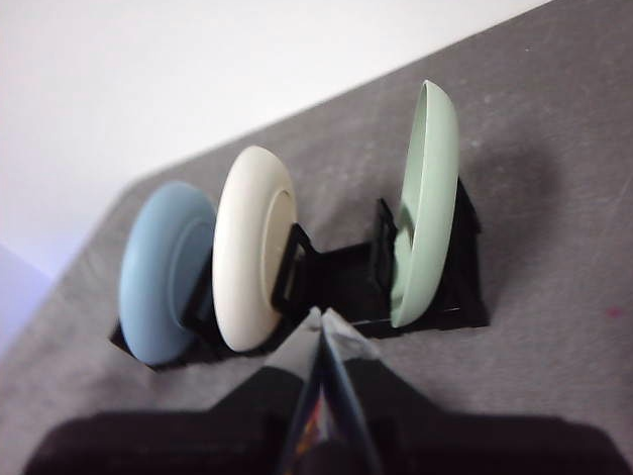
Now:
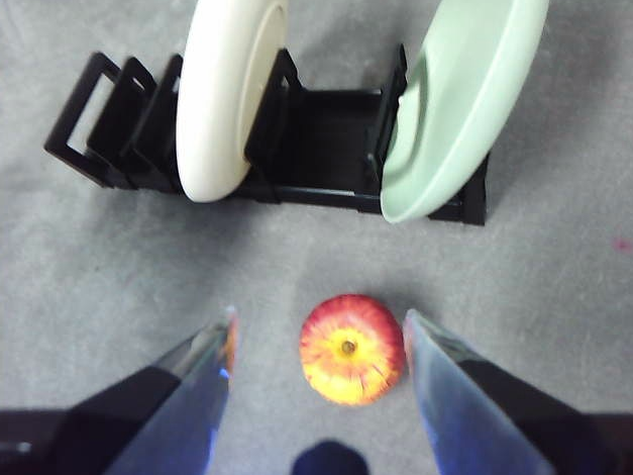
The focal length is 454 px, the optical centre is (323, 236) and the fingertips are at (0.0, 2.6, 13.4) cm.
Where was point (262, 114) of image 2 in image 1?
[284, 271]
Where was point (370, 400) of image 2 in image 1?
out of view
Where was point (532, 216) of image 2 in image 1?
[528, 308]
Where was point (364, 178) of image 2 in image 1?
[376, 307]
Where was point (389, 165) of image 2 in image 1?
[395, 292]
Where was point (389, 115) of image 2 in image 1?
[384, 252]
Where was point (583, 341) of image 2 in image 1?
[607, 407]
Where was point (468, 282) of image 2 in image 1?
[487, 378]
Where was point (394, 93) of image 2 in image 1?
[384, 234]
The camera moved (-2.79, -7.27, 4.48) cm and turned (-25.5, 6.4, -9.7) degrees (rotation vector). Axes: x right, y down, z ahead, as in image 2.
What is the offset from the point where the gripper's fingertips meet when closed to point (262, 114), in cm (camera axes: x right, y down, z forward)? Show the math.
Match in image 1: (284, 271)
Lens distortion: small
Without the rotation = (284, 271) rotated by (25.5, -6.4, 9.7) degrees = (239, 48)
Disparity in y = 48 - 114 = -66 px
Pixels from centre = 48 - 236 = -188 px
Depth = (focal length × move down - pixels from centre × move ahead) / disparity = (454 × (-7.27) - (-188) × 4.48) / (-66) = (-3300.58 - (-842.24)) / (-66) = -2458.34 / (-66) = 37.2 cm
Right of the camera ≈ -4.9 cm
Down from the camera ≈ -9.9 cm
Offset = (right, down, depth) - fingertips = (-4.9, -9.9, 37.2) - (0.0, 2.6, 13.4) = (-4.9, -12.5, 23.8) cm
Would closing now pinch that exact spot? no
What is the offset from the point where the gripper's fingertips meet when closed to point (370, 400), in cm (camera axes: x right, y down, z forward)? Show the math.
Match in image 1: out of view, so can't triangulate
Depth ≈ 28.7 cm
Right of the camera = (x - centre x) × depth / focal length = (370 - 323) × 28.7 / 454 = 3.0 cm
Down from the camera = (y - centre y) × depth / focal length = (400 - 236) × 28.7 / 454 = 10.4 cm
Offset = (right, down, depth) - fingertips = (3.0, 10.4, 28.7) - (0.0, 2.6, 13.4) = (3.0, 7.8, 15.3) cm
Would closing now pinch that exact spot? no
